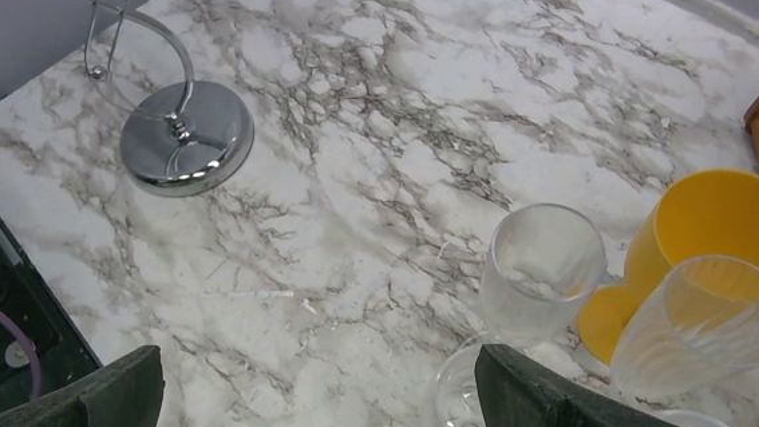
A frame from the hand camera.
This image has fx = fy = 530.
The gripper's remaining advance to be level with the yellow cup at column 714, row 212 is 149 mm.
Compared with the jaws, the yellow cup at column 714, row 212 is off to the right.
